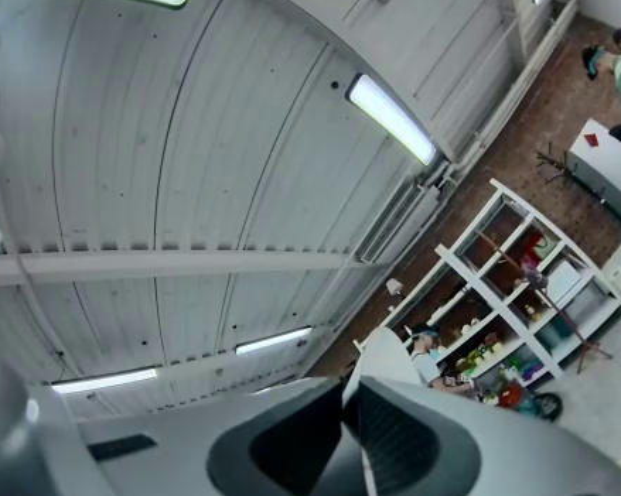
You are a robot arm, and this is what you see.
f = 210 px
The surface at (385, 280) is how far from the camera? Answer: 3.480 meters
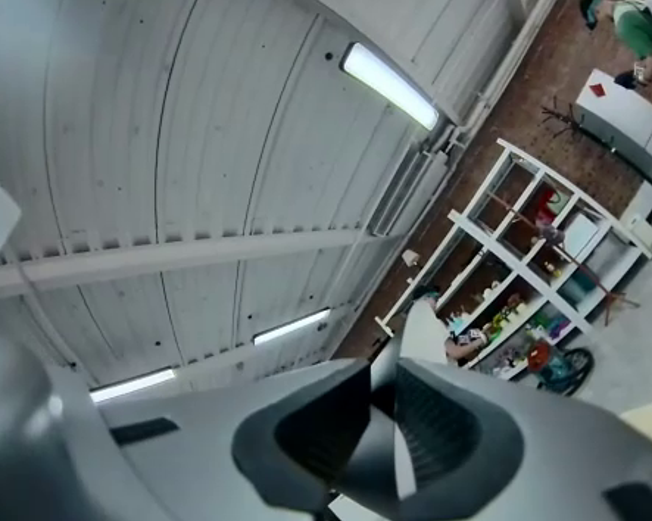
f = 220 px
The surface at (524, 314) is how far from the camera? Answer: 1.779 meters
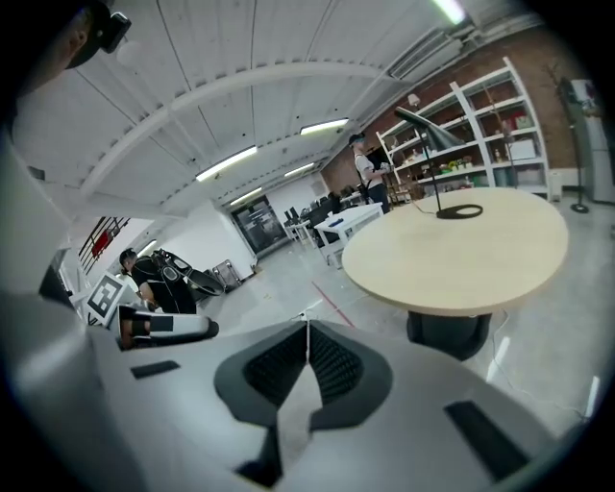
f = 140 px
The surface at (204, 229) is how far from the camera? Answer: 3.718 meters
